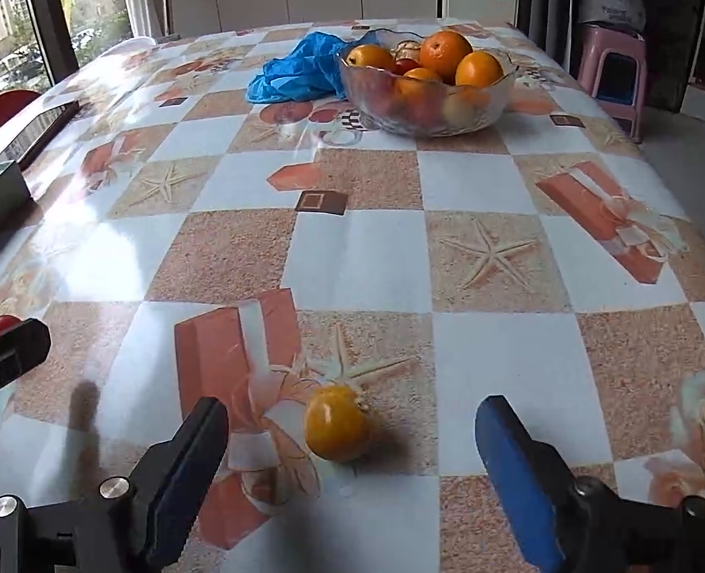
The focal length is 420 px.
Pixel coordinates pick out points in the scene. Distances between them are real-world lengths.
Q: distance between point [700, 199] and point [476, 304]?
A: About 165.6 centimetres.
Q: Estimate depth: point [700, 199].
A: About 115.8 centimetres from the camera.
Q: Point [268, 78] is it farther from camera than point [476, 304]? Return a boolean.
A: True
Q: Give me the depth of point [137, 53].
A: 56.6 centimetres.
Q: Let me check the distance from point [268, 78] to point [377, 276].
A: The distance is about 24.3 centimetres.
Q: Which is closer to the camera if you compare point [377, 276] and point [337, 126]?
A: I'd say point [377, 276].
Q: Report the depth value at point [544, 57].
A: Roughly 39.9 centimetres.
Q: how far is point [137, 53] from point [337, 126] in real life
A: Straight line: 53.9 centimetres.
